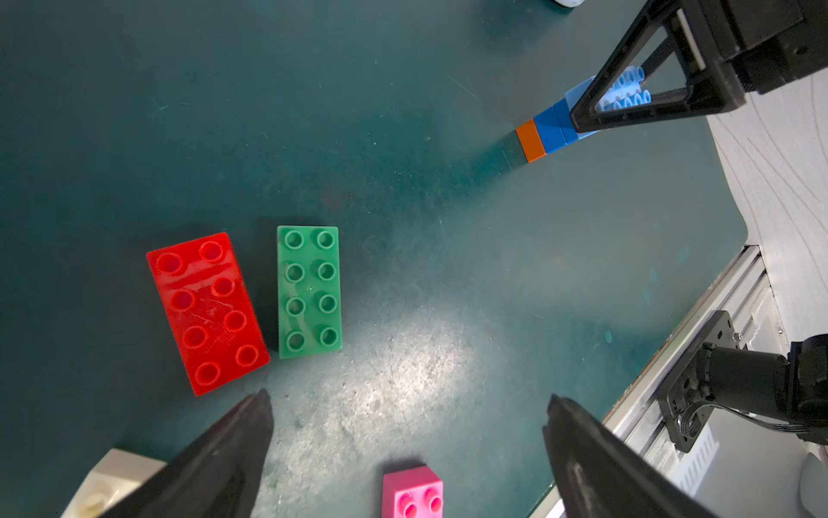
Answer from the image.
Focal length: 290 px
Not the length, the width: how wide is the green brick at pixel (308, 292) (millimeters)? About 31 millimeters
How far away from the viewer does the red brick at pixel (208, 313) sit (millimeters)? About 132 millimeters
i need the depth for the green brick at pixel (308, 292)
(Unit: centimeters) About 15.1 centimeters
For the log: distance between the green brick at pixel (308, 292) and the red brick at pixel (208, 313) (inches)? About 1.7 inches
